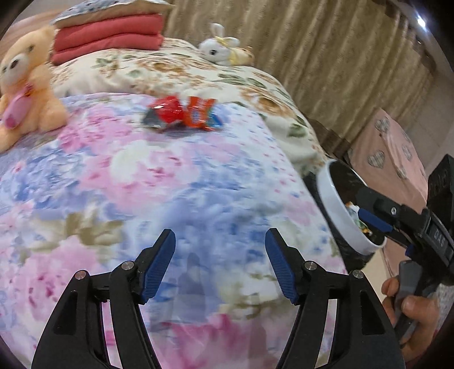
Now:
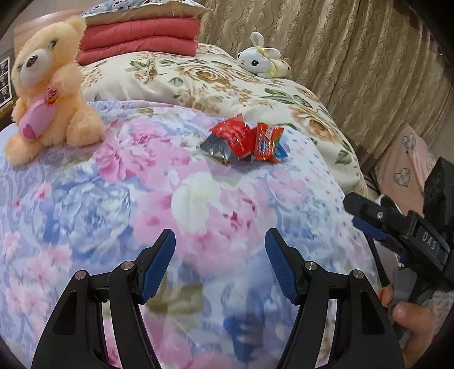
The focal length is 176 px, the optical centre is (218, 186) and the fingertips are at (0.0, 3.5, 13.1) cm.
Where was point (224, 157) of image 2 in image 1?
[158, 127]
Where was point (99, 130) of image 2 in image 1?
[63, 116]
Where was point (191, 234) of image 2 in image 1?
[121, 183]
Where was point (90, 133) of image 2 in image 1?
[55, 118]
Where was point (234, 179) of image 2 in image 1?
[165, 143]
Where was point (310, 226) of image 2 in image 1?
[238, 181]
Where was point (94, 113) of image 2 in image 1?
[60, 103]
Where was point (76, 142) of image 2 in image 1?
[46, 127]
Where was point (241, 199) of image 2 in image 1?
[168, 157]
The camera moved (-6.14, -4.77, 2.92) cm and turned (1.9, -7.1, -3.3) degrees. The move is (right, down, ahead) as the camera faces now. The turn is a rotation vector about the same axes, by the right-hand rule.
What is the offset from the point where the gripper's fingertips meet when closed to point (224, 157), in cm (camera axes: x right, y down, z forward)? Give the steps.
Same point in image 1: (158, 127)
Lens distortion: too large to triangulate
Estimated depth: about 23.0 cm
Right of the camera = (x - centre x) * depth / focal length = (224 - 218) * 23.0 / 176 = 0.8 cm
Down from the camera = (y - centre y) * depth / focal length = (157 - 186) * 23.0 / 176 = -3.8 cm
From the fingertips = (right, down, depth) - fingertips = (0.8, -3.8, 23.0) - (0.0, 3.5, 13.1) = (0.8, -7.3, 9.9) cm
If I closed now, would that point be between the fingertips? no
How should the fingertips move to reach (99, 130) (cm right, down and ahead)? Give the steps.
Same point in image 1: (63, 116)
Lens distortion: too large to triangulate
Estimated depth: about 19.7 cm
Right of the camera: about -16.8 cm
Down from the camera: about -7.9 cm
From the fingertips = (right, down, depth) - fingertips = (-16.8, -7.9, 19.7) - (0.0, 3.5, 13.1) = (-16.8, -11.4, 6.6) cm
If I closed now, would that point be between the fingertips? no
